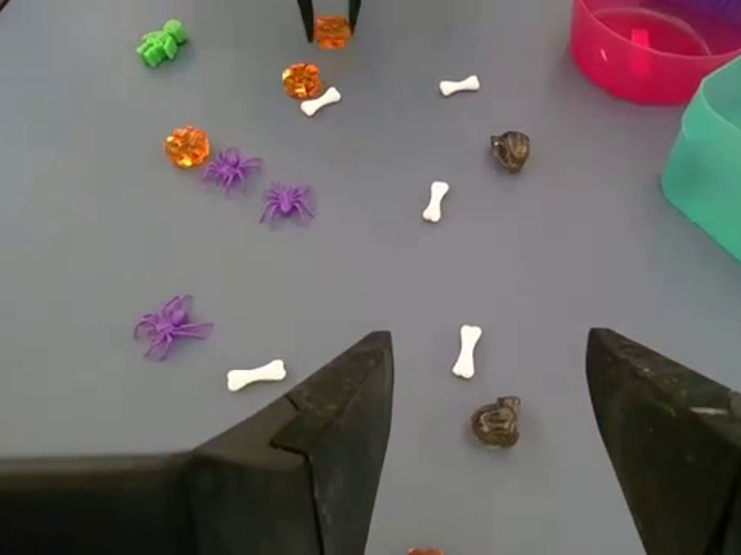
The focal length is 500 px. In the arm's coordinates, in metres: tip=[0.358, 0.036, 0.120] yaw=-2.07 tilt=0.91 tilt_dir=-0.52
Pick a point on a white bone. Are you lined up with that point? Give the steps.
White bone: at (269, 372)
Going straight down, the gripper lands at: (456, 469)
Error right in the picture ~ -0.084 m
Error up in the picture ~ 0.040 m
Picture right, in the arm's axes = (cos(yaw), sin(yaw)) = (cos(-2.07), sin(-2.07)) = (-0.479, -0.878)
Picture up, in the arm's axes = (-sin(yaw), cos(yaw)) = (0.878, -0.479)
Move = error right * picture right + error up * picture up = -0.084 * (-0.479, -0.878) + 0.040 * (0.878, -0.479) = (0.075, 0.055) m
Target = tip + move = (0.358, 0.036) + (0.075, 0.055) = (0.433, 0.091) m
Distance to move = sqrt(0.075**2 + 0.055**2) = 0.093 m
Lined up (within 0.02 m)? 0.093 >= 0.02, so no
